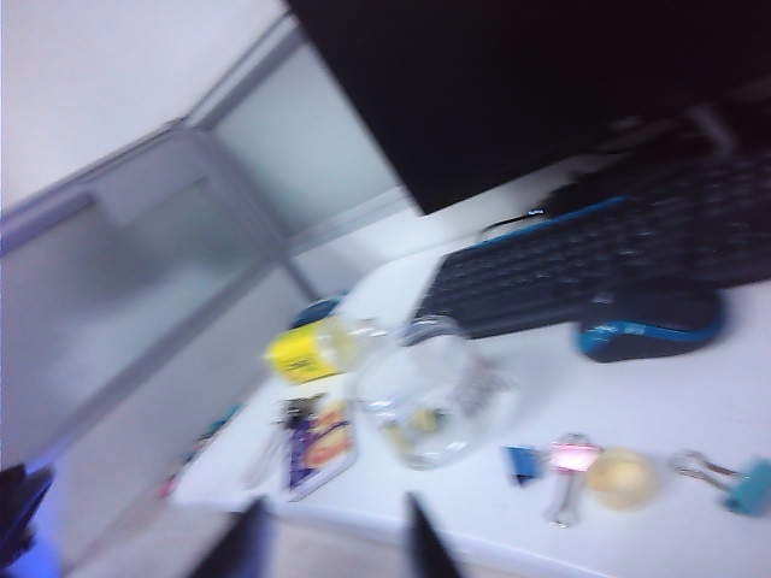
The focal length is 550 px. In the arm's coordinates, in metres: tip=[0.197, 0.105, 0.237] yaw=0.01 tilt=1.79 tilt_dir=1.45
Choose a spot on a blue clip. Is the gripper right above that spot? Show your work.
Blue clip: at (748, 499)
Going straight down, the gripper lands: below the picture
Error right in the picture ≈ 0.089 m
Error up in the picture ≈ 0.121 m
Picture right, in the arm's axes = (cos(yaw), sin(yaw)) = (cos(0.01), sin(0.01)) = (1.000, 0.010)
Picture up, in the arm's axes = (-sin(yaw), cos(yaw)) = (-0.010, 1.000)
Move = error right × picture right + error up × picture up = 0.089 × (1.000, 0.010) + 0.121 × (-0.010, 1.000) = (0.088, 0.122) m
Target = tip + move = (0.197, 0.105) + (0.088, 0.122) = (0.285, 0.227) m
Length of the move = √(0.088² + 0.122²) = 0.150 m
Lined up (within 0.02 m)? 0.150 ≥ 0.02, so no
